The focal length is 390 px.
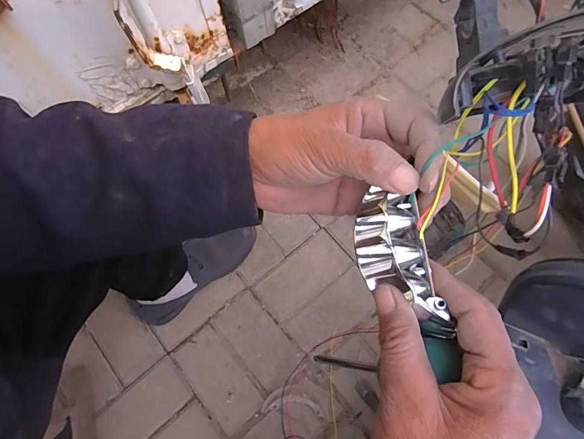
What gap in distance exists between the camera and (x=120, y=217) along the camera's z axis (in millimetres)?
270

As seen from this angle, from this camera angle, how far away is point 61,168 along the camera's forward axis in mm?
262

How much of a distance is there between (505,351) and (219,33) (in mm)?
619

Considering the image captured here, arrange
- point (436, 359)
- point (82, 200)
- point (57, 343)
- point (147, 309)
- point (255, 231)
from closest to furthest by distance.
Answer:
point (436, 359), point (82, 200), point (57, 343), point (147, 309), point (255, 231)

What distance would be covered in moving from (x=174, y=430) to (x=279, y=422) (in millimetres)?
202

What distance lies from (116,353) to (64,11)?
61.6 centimetres

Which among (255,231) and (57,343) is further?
(255,231)

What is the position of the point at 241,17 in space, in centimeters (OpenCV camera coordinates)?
(-7.9, -32.0, 61.9)

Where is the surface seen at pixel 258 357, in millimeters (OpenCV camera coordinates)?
(-66, 270, 769)

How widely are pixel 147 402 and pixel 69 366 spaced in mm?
175

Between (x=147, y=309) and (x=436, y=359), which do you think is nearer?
(x=436, y=359)

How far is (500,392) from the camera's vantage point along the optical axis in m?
0.17

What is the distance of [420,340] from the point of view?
19.6 cm

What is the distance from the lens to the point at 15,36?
44.5cm

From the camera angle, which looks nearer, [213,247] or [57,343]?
[57,343]

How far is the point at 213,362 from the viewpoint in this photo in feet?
2.53

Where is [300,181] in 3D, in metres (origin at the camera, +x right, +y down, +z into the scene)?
(0.005, -0.023, 0.239)

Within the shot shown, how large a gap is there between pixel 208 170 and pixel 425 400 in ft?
0.58

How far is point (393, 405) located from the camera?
0.18 metres

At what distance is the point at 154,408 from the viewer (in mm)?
753

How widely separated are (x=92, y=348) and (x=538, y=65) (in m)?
0.86

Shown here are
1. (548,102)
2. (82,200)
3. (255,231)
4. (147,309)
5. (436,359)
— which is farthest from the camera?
(255,231)

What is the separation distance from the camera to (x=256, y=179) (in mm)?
251
